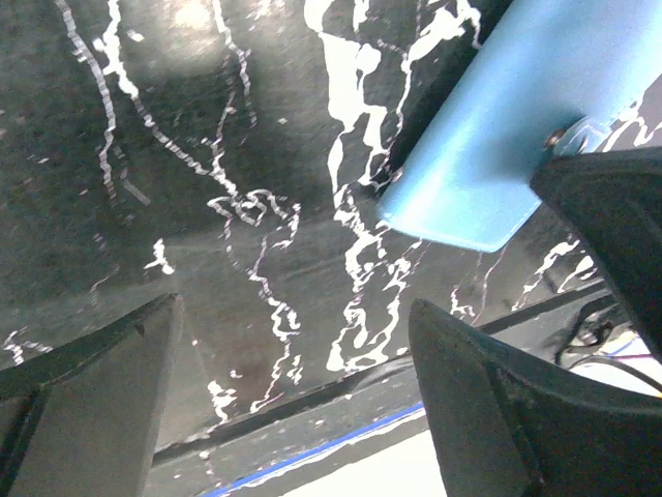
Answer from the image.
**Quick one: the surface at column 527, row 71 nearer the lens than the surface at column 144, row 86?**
nope

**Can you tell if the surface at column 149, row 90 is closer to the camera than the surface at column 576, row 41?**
yep

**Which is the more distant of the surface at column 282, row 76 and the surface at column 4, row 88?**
the surface at column 282, row 76

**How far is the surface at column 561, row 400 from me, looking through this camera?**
6.8 cm

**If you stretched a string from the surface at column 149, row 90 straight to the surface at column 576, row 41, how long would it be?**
12.6 cm

